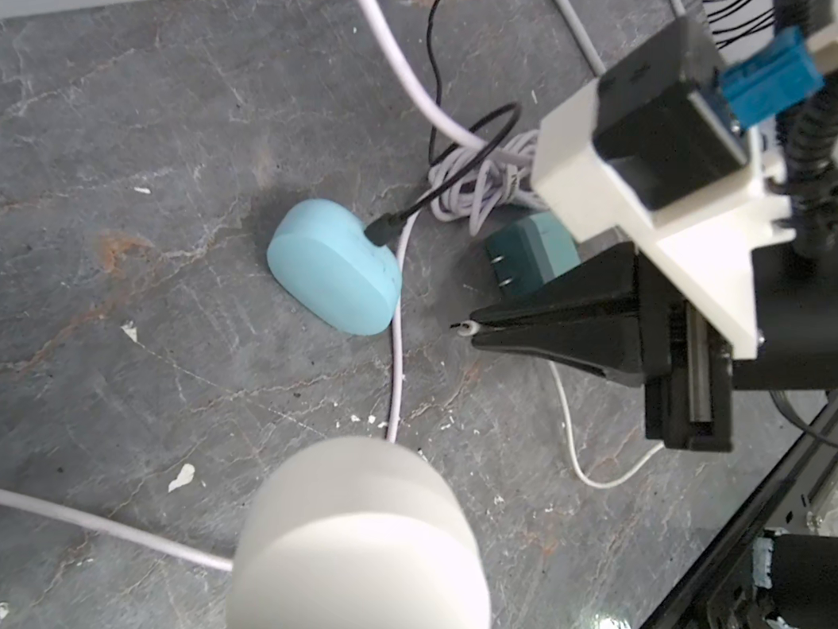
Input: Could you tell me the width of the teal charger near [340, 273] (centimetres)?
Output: 3.8 cm
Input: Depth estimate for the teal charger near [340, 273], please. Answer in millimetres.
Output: 211 mm
